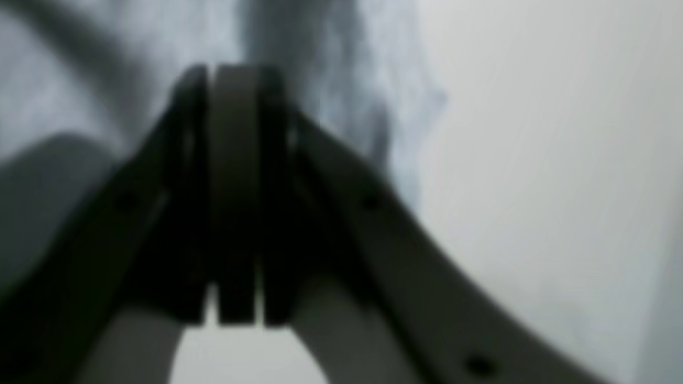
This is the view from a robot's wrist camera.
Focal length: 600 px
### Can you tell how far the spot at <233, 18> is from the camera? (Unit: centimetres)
13 centimetres

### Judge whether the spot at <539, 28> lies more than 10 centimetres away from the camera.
Yes

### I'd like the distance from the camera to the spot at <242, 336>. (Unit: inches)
6 inches

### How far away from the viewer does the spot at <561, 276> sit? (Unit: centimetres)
25 centimetres

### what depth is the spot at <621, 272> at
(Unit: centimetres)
28 centimetres

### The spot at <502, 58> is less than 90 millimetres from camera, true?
No

